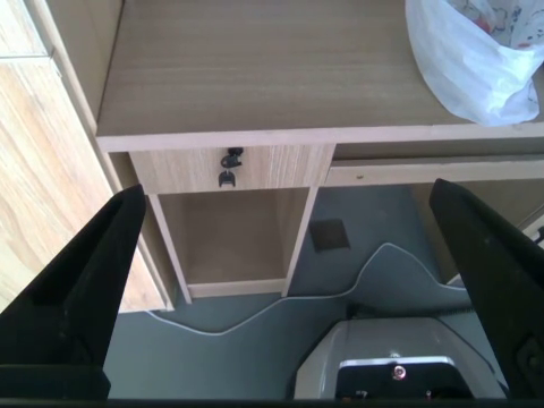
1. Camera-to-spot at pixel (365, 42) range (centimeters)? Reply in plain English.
It's 60.7 centimeters away.
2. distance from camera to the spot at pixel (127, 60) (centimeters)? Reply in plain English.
Close to 53.9 centimeters.
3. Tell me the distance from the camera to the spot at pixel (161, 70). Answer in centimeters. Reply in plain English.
About 53.1 centimeters.
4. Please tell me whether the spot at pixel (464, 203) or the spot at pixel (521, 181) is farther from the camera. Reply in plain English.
The spot at pixel (521, 181) lies farther out.
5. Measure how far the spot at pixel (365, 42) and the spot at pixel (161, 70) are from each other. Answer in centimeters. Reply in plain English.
Just about 32.7 centimeters.
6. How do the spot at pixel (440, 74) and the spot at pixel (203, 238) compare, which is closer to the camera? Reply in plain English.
Looks like the spot at pixel (440, 74).
